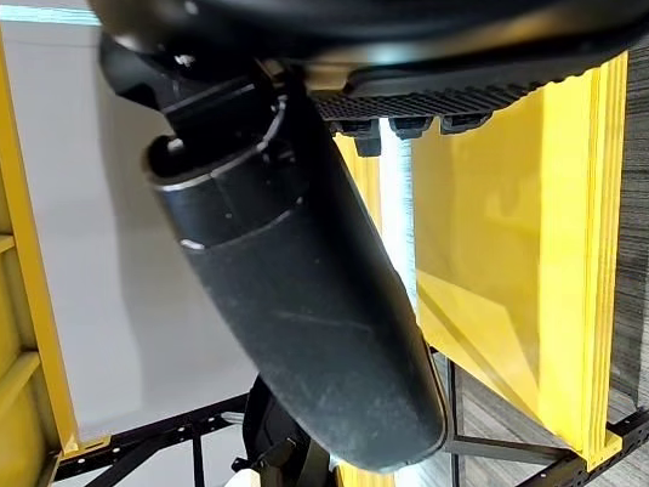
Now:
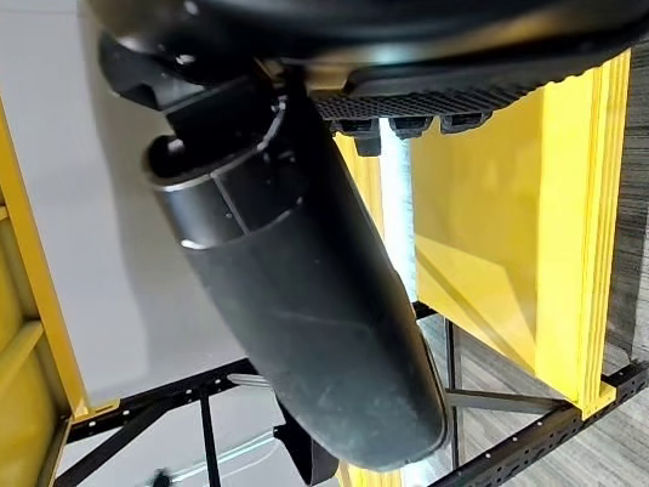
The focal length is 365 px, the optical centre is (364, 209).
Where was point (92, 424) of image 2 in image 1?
[81, 461]
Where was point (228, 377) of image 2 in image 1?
[222, 415]
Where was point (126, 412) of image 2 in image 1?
[117, 449]
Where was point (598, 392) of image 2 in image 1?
[604, 441]
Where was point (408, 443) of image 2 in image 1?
on the gripper
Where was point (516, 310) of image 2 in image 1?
[518, 351]
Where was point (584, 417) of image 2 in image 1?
[589, 468]
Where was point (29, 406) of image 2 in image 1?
[20, 440]
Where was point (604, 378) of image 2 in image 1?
[610, 426]
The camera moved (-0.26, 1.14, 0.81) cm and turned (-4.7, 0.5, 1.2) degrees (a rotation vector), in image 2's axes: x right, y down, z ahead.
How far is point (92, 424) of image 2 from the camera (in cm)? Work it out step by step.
Match in image 1: (81, 461)
Lens distortion: small
Corrected for the turn = (81, 461) rotated by (4.7, -0.5, -1.2) degrees = (95, 426)
Disparity in x = 95 - 92 = 3 px, too small to triangulate
Depth by eye ≈ 68.4 cm
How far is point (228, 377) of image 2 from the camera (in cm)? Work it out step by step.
Match in image 1: (222, 415)
Lens distortion: small
Corrected for the turn = (222, 415) rotated by (4.7, -0.5, -1.2) degrees = (228, 381)
Disparity in y = 381 - 377 = 4 px, too small to triangulate
Depth by eye ≈ 79.7 cm
